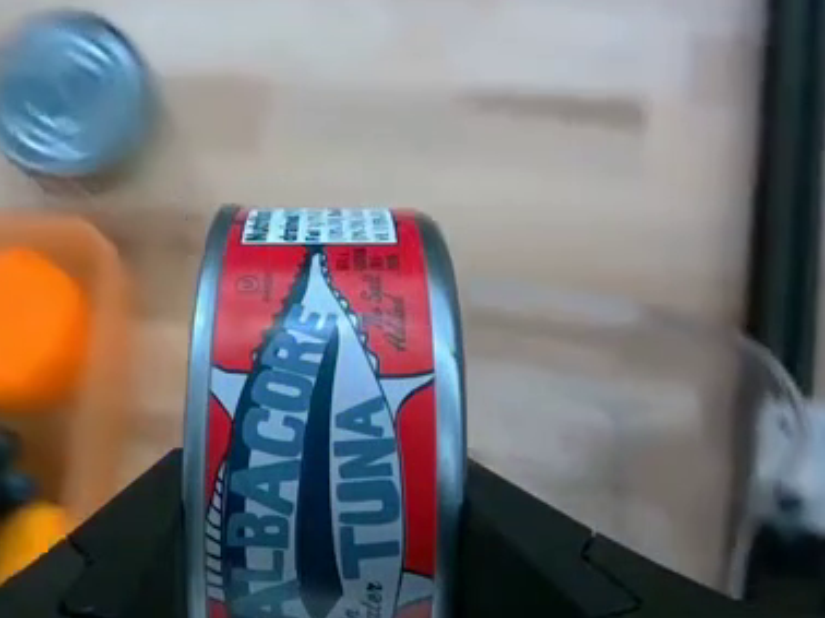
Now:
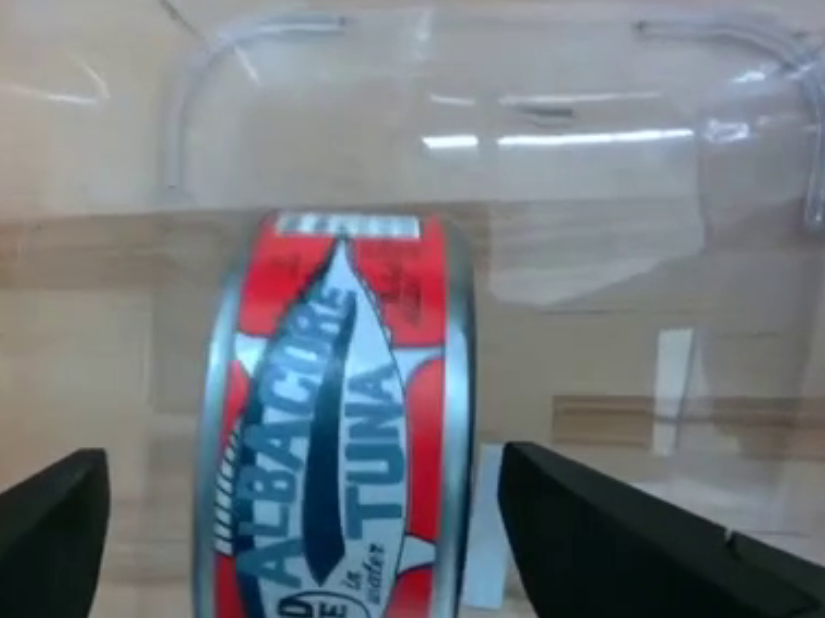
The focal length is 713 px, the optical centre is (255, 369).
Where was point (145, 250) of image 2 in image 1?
hidden
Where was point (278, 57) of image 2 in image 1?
hidden
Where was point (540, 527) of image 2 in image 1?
on the gripper
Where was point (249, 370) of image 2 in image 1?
moved
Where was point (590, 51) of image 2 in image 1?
[522, 393]
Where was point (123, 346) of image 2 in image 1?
hidden
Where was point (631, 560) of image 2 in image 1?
on the gripper
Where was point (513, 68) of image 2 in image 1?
[487, 394]
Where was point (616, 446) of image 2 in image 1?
hidden
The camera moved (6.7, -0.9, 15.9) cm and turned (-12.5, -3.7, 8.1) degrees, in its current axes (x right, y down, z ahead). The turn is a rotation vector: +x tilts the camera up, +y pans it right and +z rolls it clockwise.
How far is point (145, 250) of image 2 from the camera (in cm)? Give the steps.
In image 1: hidden, so can't triangulate
Estimated depth ≈ 18.1 cm
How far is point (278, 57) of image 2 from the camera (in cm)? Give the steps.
In image 1: hidden, so can't triangulate
Estimated depth ≈ 16.7 cm
